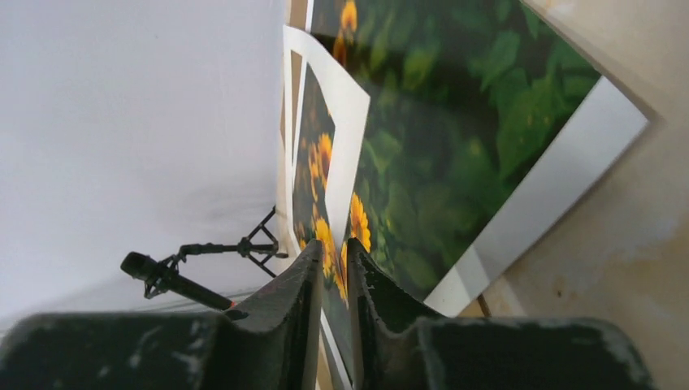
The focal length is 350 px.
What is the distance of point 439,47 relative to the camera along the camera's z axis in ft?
0.463

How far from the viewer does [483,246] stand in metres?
0.127

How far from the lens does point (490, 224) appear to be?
4.82 inches

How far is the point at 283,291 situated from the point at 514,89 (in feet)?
0.294

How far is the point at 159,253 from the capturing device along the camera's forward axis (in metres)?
0.820

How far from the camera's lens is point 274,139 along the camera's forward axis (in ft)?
2.082

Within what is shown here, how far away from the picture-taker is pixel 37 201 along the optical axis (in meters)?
0.613

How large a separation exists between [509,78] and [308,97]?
278mm

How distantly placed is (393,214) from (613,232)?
11.9 centimetres

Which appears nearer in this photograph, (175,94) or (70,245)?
(175,94)

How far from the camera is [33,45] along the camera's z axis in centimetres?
42.7

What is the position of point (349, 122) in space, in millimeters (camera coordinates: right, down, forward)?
(3, -54, 251)

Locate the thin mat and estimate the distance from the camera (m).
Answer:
(344, 106), 0.255 m

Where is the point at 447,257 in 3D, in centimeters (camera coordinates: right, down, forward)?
(4.4, 2.6, 15.0)

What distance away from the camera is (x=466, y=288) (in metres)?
0.139

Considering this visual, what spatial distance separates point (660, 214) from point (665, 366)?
0.033 metres

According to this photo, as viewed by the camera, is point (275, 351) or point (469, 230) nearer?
point (275, 351)

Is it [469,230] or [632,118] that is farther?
[469,230]
